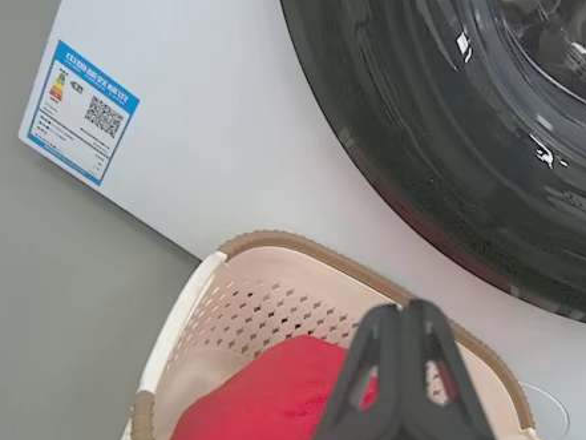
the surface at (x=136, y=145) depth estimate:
0.508 metres
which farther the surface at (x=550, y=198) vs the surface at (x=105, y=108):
The surface at (x=105, y=108)
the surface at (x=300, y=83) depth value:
0.423 metres
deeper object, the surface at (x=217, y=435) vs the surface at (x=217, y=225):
The surface at (x=217, y=225)
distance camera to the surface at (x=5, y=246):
0.494 metres
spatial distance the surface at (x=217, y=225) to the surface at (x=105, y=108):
0.117 metres
